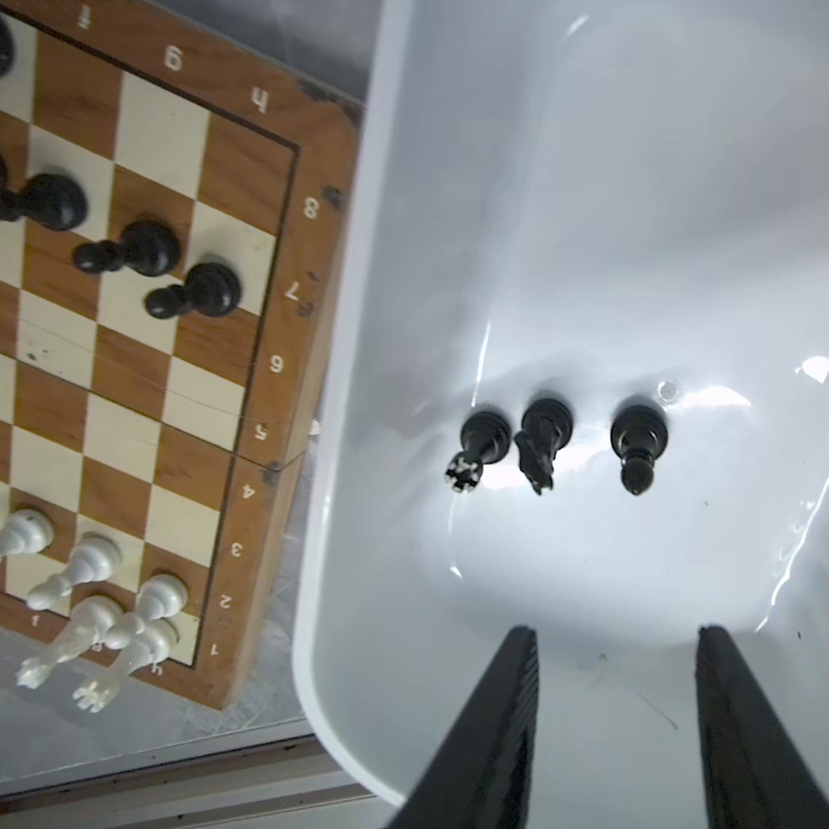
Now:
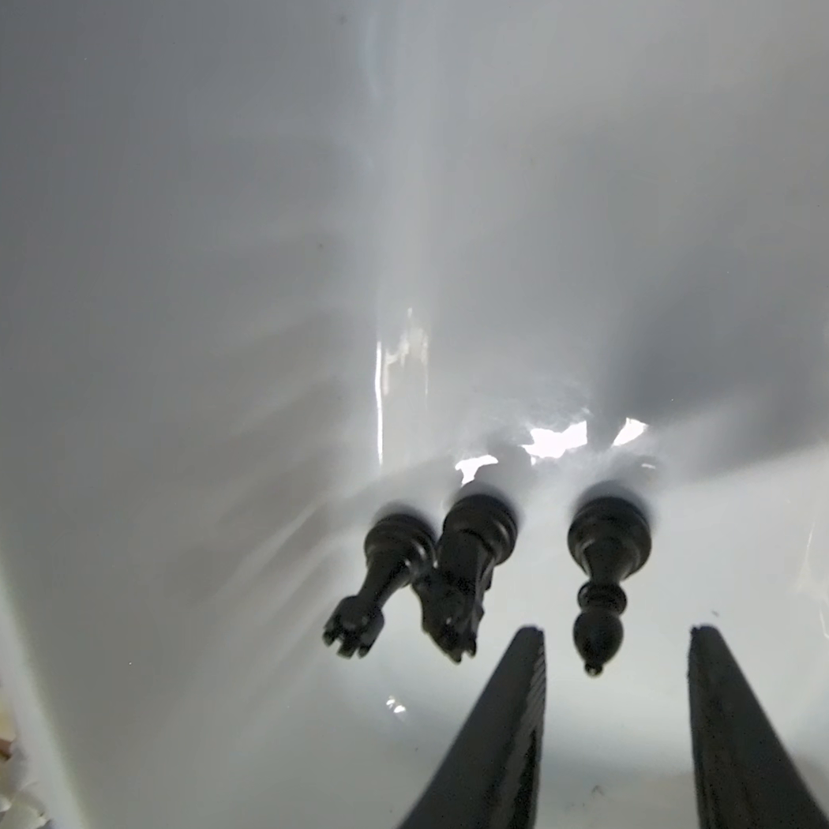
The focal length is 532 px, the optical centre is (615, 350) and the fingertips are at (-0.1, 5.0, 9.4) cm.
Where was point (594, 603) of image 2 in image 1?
[634, 458]
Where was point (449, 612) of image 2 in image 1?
[539, 458]
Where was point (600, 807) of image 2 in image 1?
[604, 669]
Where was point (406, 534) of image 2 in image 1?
[495, 423]
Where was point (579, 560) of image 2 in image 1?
[618, 445]
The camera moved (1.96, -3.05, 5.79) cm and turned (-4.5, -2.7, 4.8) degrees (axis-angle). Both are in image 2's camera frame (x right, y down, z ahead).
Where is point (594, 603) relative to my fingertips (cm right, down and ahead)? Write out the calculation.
In image 1: (634, 458)
Lens distortion: small
Without the rotation = (634, 458) rotated by (4.5, 2.7, -4.8) degrees = (666, 412)
Shift in y = 412 − 603 = -191 px
Pixels from centre = 412 − 350 = 62 px
Depth = (focal length × move down − pixels from centre × move ahead) ÷ shift = (532 × (-3.05) − 62 × 5.79) ÷ (-191) = (-1622.6 − 358.98) ÷ (-191) = -1981.58 ÷ (-191) = 10.4 cm
Right of the camera ≈ -0.4 cm
Down from the camera ≈ 4.6 cm
From the fingertips = (right, down, depth) − fingertips = (-0.4, 4.6, 10.4) − (-0.1, 5.0, 9.4) = (-0.3, -0.4, 1.0) cm
Would closing now pinch that exact spot? maybe
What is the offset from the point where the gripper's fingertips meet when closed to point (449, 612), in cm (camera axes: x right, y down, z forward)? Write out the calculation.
In image 1: (539, 458)
Lens distortion: small
Without the rotation = (539, 458) rotated by (4.5, 2.7, -4.8) degrees = (573, 419)
Shift in y = 419 − 612 = -193 px
Pixels from centre = 419 − 350 = 69 px
Depth = (focal length × move down − pixels from centre × move ahead) ÷ shift = (532 × (-3.05) − 69 × 5.79) ÷ (-193) = (-1622.6 − 399.51) ÷ (-193) = -2022.11 ÷ (-193) = 10.5 cm
Right of the camera ≈ -3.3 cm
Down from the camera ≈ 4.8 cm
From the fingertips = (right, down, depth) − fingertips = (-3.3, 4.8, 10.5) − (-0.1, 5.0, 9.4) = (-3.2, -0.2, 1.1) cm
Would closing now pinch that exact spot? maybe
